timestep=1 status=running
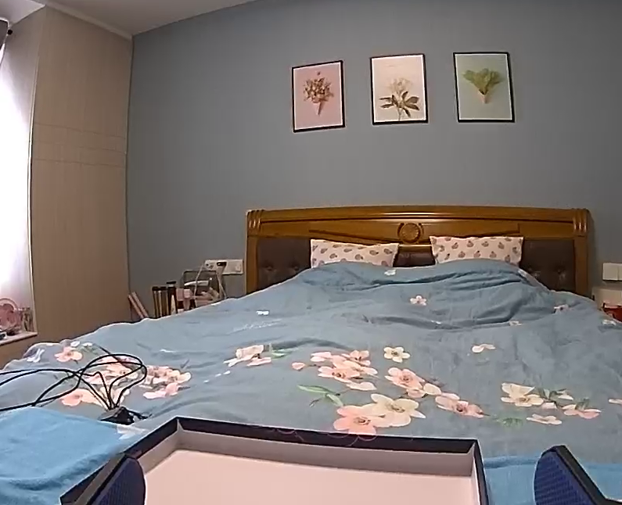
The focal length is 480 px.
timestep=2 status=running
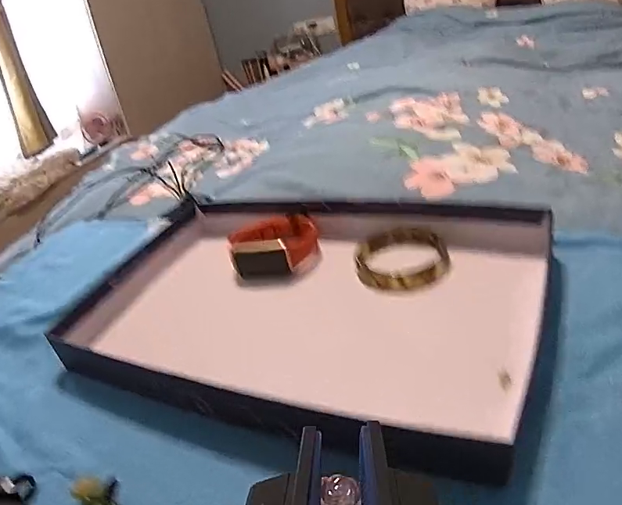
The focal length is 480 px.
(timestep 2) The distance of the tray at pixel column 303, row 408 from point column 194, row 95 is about 2.90 m.
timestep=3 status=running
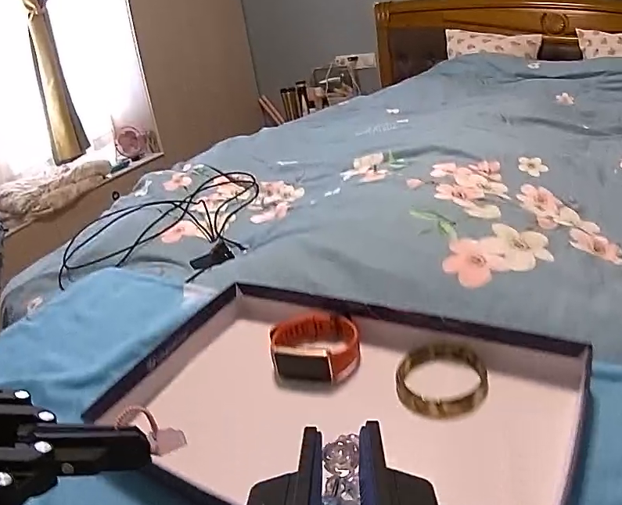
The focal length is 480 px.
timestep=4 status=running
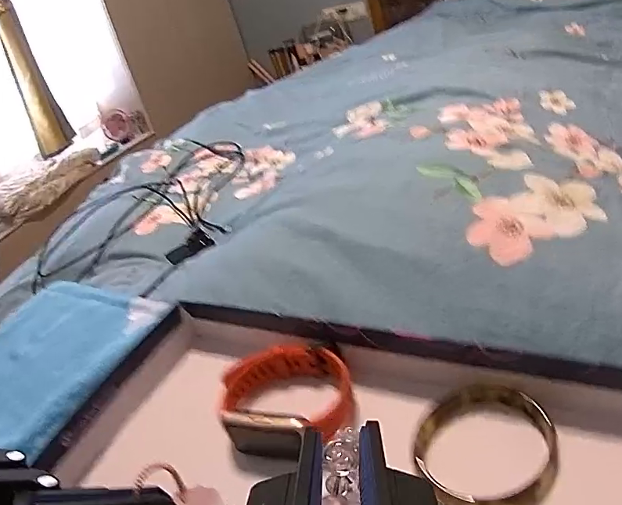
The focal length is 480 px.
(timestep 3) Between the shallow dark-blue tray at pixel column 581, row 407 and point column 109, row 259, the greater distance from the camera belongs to point column 109, row 259.
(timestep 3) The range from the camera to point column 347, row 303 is 0.37 m.
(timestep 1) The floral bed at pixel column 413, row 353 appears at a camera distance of 1.05 m.
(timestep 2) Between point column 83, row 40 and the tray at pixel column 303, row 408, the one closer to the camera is the tray at pixel column 303, row 408.
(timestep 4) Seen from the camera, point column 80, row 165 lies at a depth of 2.11 m.
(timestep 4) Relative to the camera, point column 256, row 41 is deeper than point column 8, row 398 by 2.40 m.
